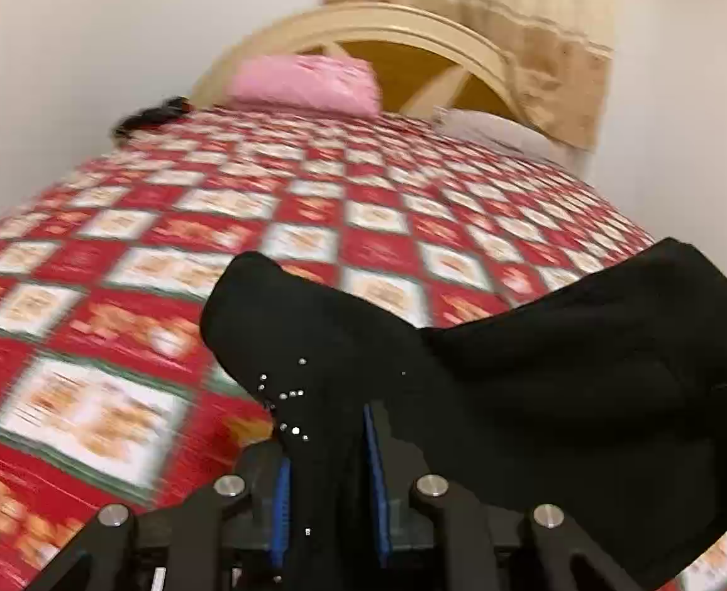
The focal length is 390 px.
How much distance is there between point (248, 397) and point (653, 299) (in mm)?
257

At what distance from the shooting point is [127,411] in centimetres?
21.6

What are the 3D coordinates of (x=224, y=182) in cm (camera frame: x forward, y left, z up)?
(59.3, 22.8, 19.1)

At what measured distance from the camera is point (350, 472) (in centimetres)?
9.8

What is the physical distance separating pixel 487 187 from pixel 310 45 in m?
1.202

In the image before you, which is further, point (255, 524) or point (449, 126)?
point (449, 126)

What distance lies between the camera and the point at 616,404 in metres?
0.124

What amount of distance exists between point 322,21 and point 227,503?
73.54 inches

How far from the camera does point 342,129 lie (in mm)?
1117

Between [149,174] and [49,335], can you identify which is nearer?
[49,335]

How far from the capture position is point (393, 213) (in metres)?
0.554

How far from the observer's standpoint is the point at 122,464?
0.183 meters

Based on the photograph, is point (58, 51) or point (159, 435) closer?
point (159, 435)

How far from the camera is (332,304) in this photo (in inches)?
5.36

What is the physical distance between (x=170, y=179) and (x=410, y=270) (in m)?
0.447

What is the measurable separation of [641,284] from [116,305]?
0.395 meters

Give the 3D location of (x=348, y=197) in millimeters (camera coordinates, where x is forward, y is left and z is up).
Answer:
(588, 22, 153)

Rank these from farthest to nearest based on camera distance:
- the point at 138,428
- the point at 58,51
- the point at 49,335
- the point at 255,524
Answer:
1. the point at 58,51
2. the point at 49,335
3. the point at 138,428
4. the point at 255,524

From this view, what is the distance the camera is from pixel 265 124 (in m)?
1.059

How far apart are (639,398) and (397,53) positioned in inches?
70.01

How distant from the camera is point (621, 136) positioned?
1.641m

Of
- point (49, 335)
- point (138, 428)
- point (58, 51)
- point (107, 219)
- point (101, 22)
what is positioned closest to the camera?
point (138, 428)

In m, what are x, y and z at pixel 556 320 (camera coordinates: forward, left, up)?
(0.152, -0.084, -0.010)
